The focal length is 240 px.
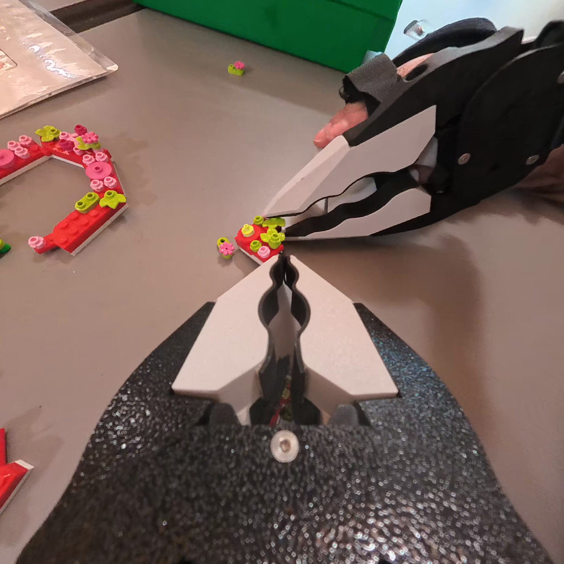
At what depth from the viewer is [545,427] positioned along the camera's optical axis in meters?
0.146

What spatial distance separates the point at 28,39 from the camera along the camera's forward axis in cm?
21.8

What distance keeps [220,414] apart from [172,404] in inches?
0.52

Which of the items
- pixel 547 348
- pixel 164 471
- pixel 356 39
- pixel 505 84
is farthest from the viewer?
pixel 356 39

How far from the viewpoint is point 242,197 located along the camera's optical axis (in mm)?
185

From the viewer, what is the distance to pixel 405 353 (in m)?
0.075

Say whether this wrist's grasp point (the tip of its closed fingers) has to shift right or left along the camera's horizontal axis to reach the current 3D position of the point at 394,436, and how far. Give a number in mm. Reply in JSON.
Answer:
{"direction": "right", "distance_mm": 26}

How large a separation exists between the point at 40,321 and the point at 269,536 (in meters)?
0.168

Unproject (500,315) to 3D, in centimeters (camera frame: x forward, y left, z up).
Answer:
(17.2, -15.9, -2.5)

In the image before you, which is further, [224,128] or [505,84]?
[224,128]

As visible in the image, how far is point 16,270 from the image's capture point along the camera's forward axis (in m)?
0.144

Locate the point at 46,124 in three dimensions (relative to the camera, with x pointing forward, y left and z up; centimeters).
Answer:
(18.9, 18.8, 12.6)

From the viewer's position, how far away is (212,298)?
6.02 inches

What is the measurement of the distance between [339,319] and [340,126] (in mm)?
118

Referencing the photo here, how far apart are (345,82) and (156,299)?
0.169 meters

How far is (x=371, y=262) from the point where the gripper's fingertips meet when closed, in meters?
0.072

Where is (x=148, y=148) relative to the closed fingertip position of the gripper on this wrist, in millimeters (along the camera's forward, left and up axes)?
(40, 109, 93)

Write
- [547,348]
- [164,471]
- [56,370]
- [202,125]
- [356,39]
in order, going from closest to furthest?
[164,471]
[56,370]
[547,348]
[202,125]
[356,39]

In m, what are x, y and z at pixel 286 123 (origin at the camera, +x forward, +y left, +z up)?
(0.224, -0.005, 0.150)

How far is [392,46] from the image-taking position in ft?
0.983

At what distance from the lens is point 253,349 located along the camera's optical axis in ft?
0.250

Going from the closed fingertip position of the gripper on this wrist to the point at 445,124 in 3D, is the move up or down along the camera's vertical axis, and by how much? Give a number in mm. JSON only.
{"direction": "up", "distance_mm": 65}

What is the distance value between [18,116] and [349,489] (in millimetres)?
315

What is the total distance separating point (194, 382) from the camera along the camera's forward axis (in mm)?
66

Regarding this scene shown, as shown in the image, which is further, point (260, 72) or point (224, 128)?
point (260, 72)

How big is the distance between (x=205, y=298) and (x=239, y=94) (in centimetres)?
21.0

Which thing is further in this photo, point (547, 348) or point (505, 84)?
point (547, 348)
